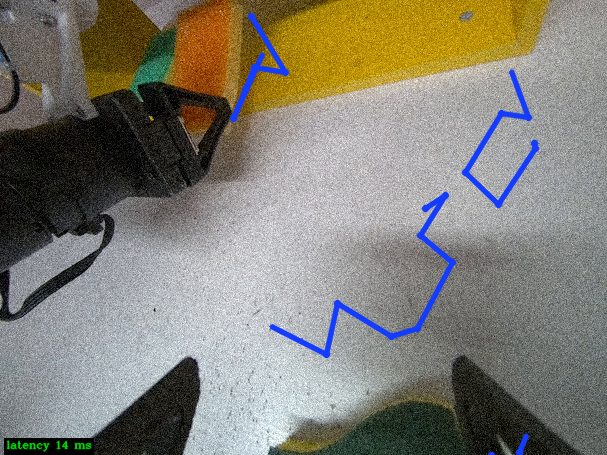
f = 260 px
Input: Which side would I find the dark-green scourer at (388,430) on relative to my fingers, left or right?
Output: right
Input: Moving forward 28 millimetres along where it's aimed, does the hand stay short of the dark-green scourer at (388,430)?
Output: No.
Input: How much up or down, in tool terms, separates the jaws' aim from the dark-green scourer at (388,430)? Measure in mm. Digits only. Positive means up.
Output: -62
